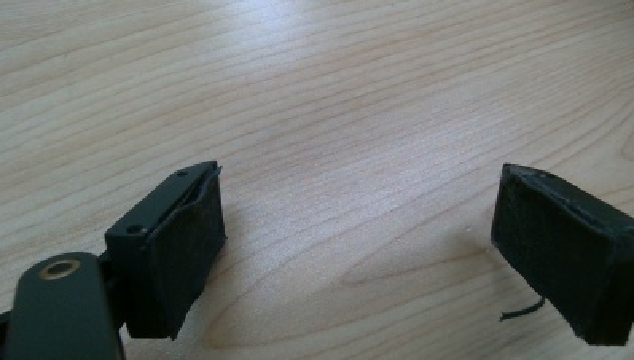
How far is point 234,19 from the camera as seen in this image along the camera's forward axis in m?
0.15

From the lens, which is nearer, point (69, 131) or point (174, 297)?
point (174, 297)

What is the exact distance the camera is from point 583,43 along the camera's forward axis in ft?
0.48

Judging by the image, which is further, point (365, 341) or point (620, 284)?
point (365, 341)

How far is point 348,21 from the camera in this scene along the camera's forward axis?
0.15 meters

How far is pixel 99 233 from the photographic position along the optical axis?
104mm

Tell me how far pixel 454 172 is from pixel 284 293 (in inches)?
2.70

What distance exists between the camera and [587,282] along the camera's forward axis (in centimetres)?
6.4

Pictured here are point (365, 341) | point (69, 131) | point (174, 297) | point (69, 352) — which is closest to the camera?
point (69, 352)

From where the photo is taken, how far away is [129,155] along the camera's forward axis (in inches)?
4.59

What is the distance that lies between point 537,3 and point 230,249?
174 mm

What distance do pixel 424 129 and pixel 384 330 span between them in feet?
0.23

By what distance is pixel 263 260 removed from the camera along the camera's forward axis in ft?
0.34

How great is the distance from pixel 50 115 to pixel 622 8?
0.25 metres

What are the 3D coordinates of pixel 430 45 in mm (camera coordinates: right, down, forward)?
(48, -57, 143)

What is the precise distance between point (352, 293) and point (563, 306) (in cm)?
5.0

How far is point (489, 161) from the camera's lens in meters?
0.12

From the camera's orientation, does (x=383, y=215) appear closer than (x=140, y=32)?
Yes

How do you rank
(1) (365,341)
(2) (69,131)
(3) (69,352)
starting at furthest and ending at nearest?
(2) (69,131) → (1) (365,341) → (3) (69,352)

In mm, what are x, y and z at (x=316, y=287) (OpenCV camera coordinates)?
(0, 31, 99)

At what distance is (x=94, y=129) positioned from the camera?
0.12 metres

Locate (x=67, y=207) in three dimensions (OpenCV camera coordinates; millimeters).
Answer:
(-77, 9, 108)
